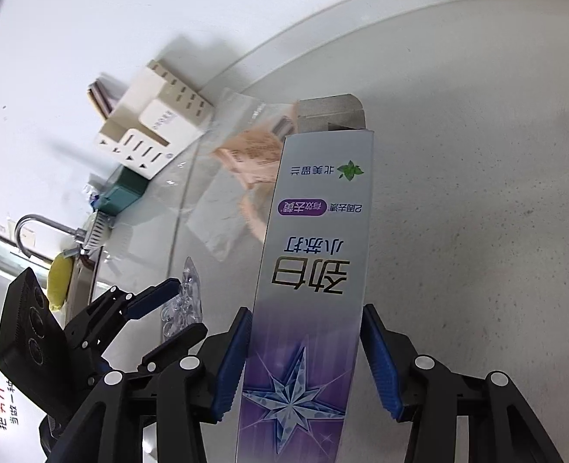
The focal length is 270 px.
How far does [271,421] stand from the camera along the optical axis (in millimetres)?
95

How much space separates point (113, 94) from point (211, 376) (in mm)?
591

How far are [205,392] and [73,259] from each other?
1.606 m

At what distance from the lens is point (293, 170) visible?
0.424 feet

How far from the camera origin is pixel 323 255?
0.362 ft

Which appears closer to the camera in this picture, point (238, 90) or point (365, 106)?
point (365, 106)

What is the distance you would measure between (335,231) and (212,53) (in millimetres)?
438

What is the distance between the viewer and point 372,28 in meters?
0.301

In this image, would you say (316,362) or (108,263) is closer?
(316,362)

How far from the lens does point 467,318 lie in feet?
0.398

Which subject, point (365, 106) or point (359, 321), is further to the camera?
point (365, 106)

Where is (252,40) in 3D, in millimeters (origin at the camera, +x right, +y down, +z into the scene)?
(-59, -320, 361)

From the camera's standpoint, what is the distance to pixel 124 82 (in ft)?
1.328

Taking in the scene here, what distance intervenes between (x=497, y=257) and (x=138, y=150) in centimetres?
56.9

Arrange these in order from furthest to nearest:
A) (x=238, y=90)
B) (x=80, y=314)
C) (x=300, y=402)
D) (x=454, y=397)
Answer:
(x=238, y=90) > (x=80, y=314) > (x=300, y=402) > (x=454, y=397)

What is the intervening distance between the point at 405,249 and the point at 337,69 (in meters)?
0.262

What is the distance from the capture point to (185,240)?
0.338 metres

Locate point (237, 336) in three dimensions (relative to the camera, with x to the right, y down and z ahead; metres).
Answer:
(-0.019, 0.042, 0.100)

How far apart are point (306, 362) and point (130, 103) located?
51.9 cm

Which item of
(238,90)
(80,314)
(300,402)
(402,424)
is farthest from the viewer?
(238,90)

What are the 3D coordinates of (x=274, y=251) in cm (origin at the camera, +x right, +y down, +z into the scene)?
(-0.5, 0.9, 11.9)

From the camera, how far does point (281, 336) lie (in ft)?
0.347

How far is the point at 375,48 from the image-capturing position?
27.3 cm
